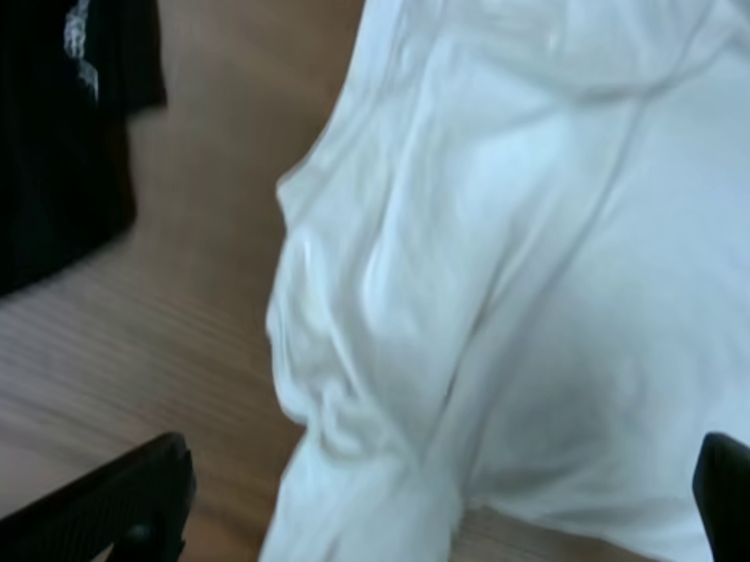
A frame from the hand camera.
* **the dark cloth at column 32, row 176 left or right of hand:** left
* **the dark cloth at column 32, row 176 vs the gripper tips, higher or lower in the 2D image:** higher
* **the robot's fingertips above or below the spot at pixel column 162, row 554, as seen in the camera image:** above
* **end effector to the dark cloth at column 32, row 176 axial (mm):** 159
